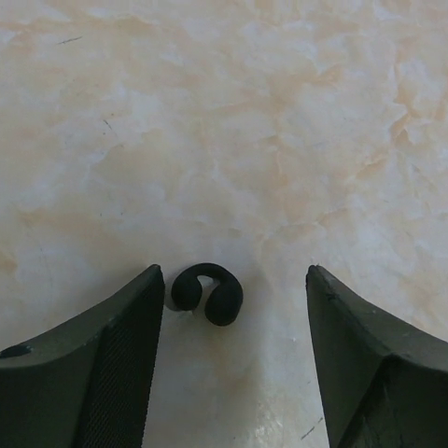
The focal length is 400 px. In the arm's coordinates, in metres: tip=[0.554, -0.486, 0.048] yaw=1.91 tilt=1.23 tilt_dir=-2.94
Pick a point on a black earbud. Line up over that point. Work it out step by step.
Black earbud: at (209, 294)
Spot straight below the gripper: (227, 280)
Error right in the picture ≈ -0.005 m
Error up in the picture ≈ -0.006 m
Picture right, in the arm's axes = (cos(yaw), sin(yaw)) = (cos(1.91), sin(1.91)) = (-0.333, 0.943)
Picture up, in the arm's axes = (-sin(yaw), cos(yaw)) = (-0.943, -0.333)
Move = error right × picture right + error up × picture up = -0.005 × (-0.333, 0.943) + (-0.006) × (-0.943, -0.333) = (0.007, -0.003) m
New position = tip + move = (0.554, -0.486) + (0.007, -0.003) = (0.561, -0.489) m
Distance to move = √(0.007² + (-0.003)²) = 0.008 m
Lined up before moving (within 0.02 m)? 0.008 < 0.02, so yes
